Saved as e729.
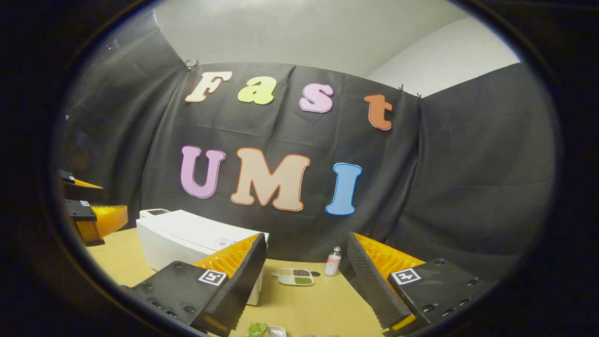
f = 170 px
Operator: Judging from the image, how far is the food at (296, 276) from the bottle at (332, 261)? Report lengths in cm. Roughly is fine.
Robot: 19 centimetres.
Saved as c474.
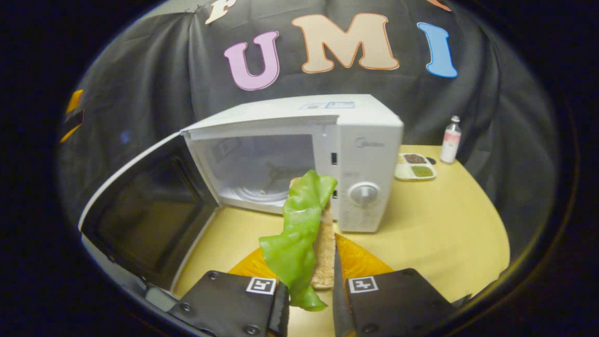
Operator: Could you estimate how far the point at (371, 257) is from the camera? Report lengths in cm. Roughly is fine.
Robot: 9 centimetres.
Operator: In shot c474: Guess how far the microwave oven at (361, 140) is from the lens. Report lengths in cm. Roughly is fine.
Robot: 20 centimetres.
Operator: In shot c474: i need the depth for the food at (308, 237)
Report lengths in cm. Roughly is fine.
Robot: 10 centimetres.
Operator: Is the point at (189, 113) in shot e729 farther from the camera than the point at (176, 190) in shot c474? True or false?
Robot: True.
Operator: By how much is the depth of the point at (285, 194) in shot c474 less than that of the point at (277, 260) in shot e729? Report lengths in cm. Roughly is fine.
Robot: 40 centimetres.
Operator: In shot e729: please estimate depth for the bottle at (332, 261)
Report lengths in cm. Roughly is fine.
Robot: 66 centimetres.
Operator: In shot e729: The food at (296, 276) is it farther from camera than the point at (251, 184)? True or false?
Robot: False.
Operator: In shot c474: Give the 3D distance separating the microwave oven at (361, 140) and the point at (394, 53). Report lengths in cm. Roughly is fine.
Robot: 55 centimetres.
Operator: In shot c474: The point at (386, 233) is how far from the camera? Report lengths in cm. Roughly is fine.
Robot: 29 centimetres.
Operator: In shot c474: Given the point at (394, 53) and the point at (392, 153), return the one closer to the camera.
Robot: The point at (392, 153).
